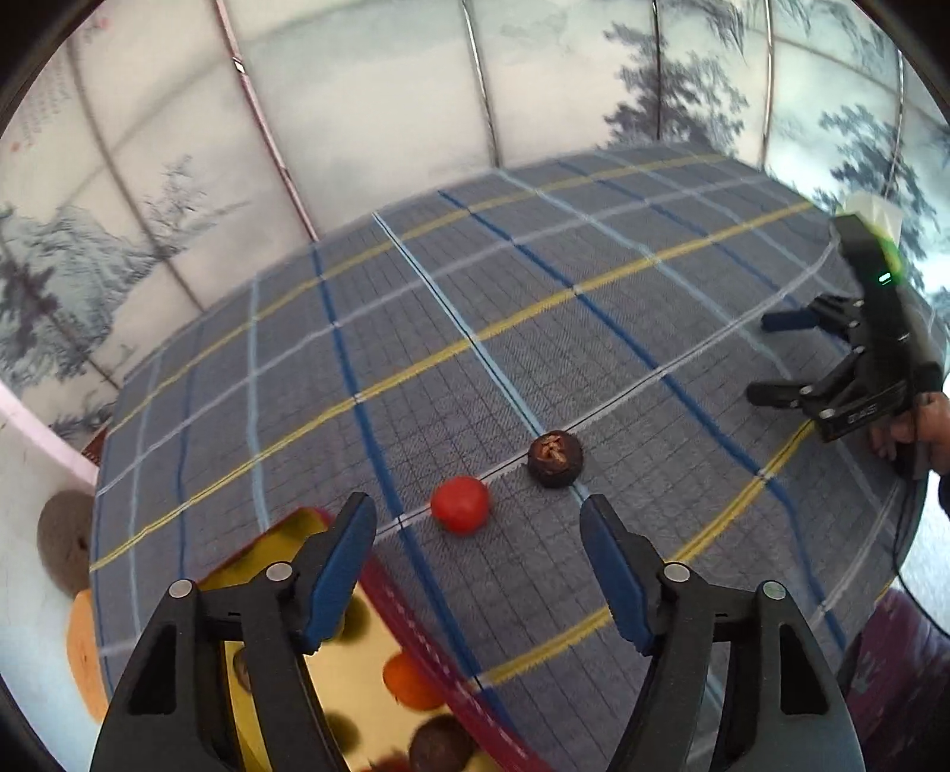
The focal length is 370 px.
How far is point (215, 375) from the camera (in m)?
0.343
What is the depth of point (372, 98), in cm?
55.9
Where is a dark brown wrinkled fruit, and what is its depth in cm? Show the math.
Location: (556, 459)
Edges: (555, 430), (555, 489)
Apparent span = 489 - 430 = 59 px
Actual span ≈ 3.5 cm
Distance from the camera = focal length · actual span / apparent span = 370 · 3.5 / 59 = 21.9 cm
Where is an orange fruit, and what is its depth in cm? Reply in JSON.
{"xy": [410, 683], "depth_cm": 13.1}
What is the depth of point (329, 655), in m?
0.170
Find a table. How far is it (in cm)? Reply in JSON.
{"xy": [594, 333], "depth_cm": 27.9}
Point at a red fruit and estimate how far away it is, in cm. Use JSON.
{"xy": [461, 505], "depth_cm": 19.1}
